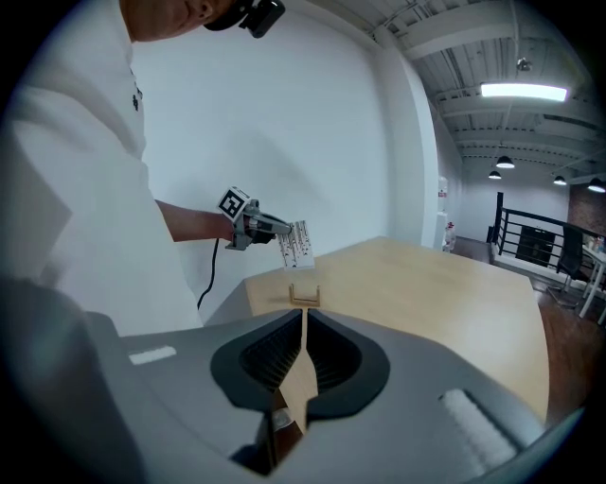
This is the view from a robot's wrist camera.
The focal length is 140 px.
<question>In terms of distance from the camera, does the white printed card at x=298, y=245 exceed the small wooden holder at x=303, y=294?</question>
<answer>no</answer>
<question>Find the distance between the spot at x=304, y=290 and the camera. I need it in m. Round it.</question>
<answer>approx. 0.51m</answer>
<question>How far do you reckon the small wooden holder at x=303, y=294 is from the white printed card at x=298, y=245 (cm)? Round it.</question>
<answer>approx. 21cm</answer>
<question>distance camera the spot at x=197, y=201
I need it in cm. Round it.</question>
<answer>approx. 46cm</answer>
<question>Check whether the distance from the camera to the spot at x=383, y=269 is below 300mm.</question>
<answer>no</answer>
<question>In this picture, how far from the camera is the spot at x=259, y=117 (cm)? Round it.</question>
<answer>approx. 50cm</answer>
